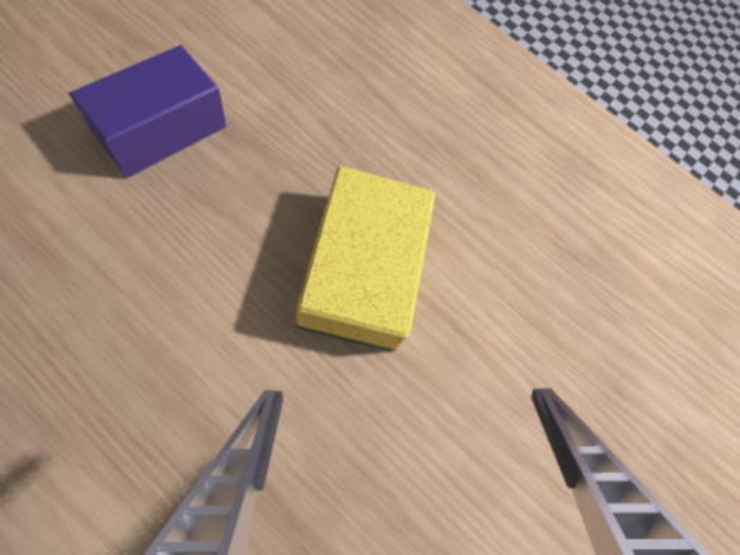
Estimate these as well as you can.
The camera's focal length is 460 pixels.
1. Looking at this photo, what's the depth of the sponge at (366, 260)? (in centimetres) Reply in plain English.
The sponge at (366, 260) has a depth from the camera of 24.2 cm.
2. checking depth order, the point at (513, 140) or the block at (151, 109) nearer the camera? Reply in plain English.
Between the point at (513, 140) and the block at (151, 109), the one that comes first in depth is the block at (151, 109).
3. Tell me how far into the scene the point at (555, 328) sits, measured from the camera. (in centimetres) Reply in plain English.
In camera coordinates, the point at (555, 328) has a depth of 28.5 cm.
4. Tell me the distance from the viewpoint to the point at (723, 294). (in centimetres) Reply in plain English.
Along the camera's viewing axis, the point at (723, 294) is 31.5 cm out.
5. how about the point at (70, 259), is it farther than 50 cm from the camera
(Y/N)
N
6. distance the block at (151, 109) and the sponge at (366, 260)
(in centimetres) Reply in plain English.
Between the block at (151, 109) and the sponge at (366, 260), the distance is 14.6 cm.
